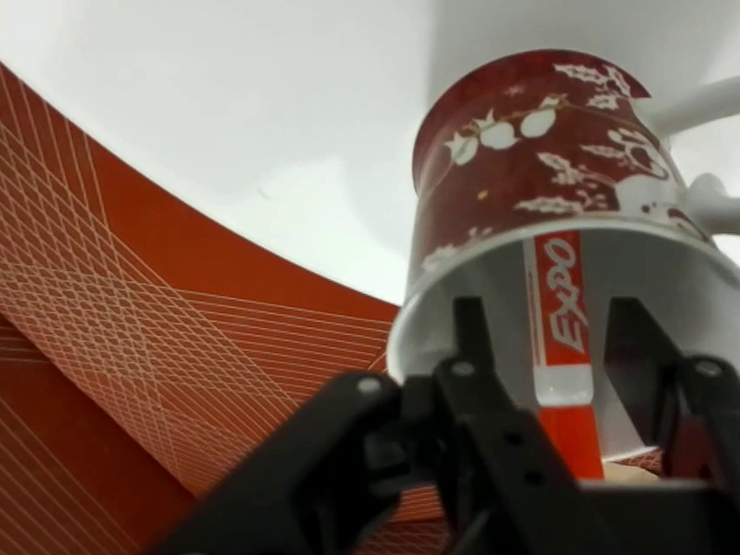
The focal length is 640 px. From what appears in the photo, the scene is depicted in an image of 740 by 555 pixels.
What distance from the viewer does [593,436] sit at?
0.574 ft

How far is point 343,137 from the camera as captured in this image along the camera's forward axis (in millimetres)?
228

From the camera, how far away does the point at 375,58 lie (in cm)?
20.7

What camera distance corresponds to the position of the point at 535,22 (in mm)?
192

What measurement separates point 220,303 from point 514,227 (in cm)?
60.4

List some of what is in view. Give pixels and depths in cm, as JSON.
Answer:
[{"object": "marker", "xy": [561, 384], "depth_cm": 17.5}]

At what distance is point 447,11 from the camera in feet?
0.63

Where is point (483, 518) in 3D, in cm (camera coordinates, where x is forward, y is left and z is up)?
(8.7, -1.6, -3.3)

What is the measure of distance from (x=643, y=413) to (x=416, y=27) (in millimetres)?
132

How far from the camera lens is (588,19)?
0.621ft

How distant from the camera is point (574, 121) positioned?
6.42 inches

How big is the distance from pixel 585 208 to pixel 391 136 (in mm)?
105

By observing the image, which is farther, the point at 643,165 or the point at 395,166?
the point at 395,166

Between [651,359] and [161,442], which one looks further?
[161,442]

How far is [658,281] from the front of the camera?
0.583 ft

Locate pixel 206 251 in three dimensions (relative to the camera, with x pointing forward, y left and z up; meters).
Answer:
(0.658, 0.162, 0.026)

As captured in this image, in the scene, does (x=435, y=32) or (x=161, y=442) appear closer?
(x=435, y=32)

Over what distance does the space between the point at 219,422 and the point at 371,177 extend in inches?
27.41
